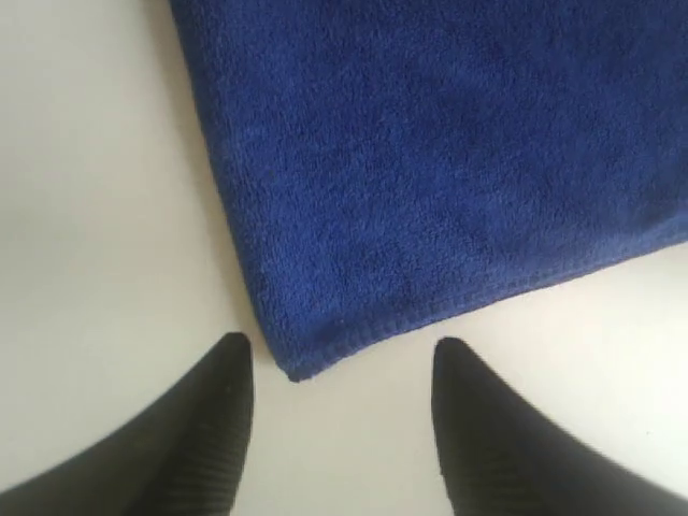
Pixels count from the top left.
Please give the horizontal and the vertical move that line up the jaws with the blue towel near [426, 160].
(A) right by 3 centimeters, then up by 3 centimeters (B) right by 3 centimeters, then down by 3 centimeters (C) left by 3 centimeters, then down by 3 centimeters (D) left by 3 centimeters, then up by 3 centimeters
(A) right by 3 centimeters, then up by 3 centimeters

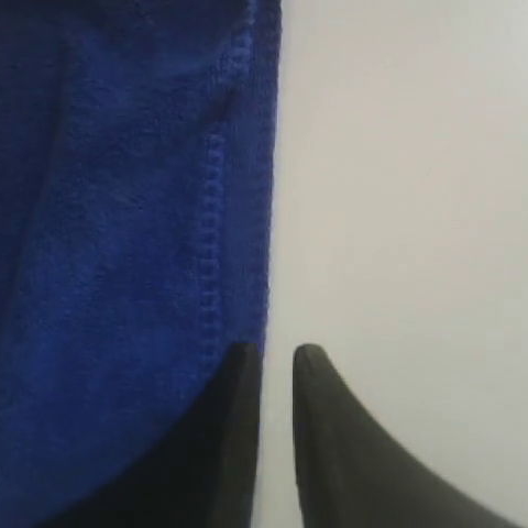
Please give the horizontal and the vertical move that line up the jaws with the blue towel near [97, 131].
(A) right by 5 centimeters, then up by 5 centimeters (B) left by 5 centimeters, then up by 5 centimeters (C) right by 5 centimeters, then down by 5 centimeters (D) left by 5 centimeters, then down by 5 centimeters
(B) left by 5 centimeters, then up by 5 centimeters

